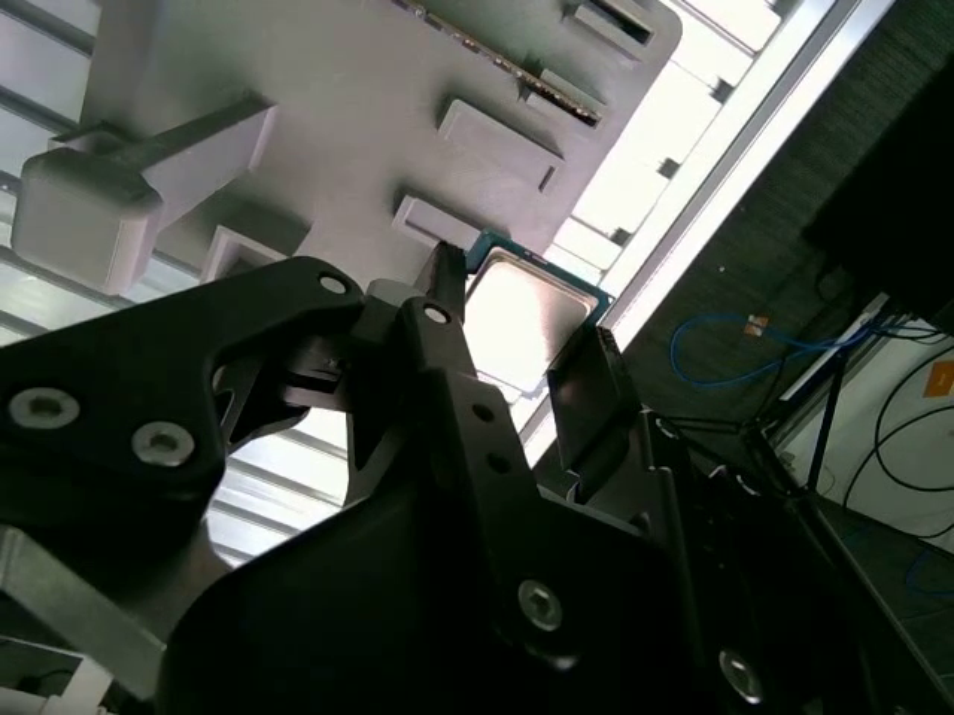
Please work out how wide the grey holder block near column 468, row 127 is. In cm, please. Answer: 1.7 centimeters
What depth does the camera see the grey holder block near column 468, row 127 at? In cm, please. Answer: 25.8 centimeters
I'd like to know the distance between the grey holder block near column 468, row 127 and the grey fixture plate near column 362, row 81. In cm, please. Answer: 5.0 centimeters
